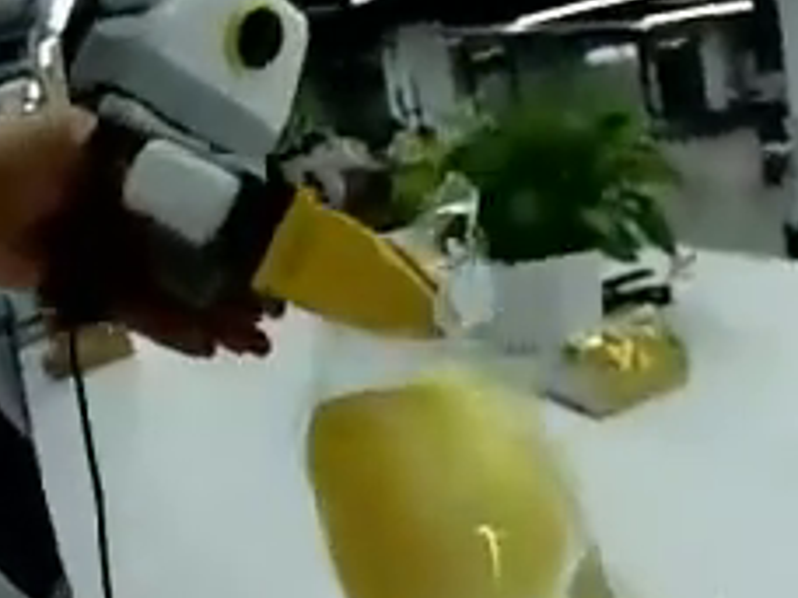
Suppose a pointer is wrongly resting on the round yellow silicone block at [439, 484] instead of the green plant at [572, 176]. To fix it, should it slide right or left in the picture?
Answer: right
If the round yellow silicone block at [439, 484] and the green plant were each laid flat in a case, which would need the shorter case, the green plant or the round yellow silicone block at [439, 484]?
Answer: the round yellow silicone block
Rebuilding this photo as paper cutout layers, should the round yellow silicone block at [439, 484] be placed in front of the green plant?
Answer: yes
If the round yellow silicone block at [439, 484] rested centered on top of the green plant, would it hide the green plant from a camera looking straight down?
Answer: no
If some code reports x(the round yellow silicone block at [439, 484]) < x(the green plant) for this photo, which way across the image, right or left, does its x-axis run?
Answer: right
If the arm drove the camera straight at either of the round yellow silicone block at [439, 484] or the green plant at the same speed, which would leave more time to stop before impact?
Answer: the green plant
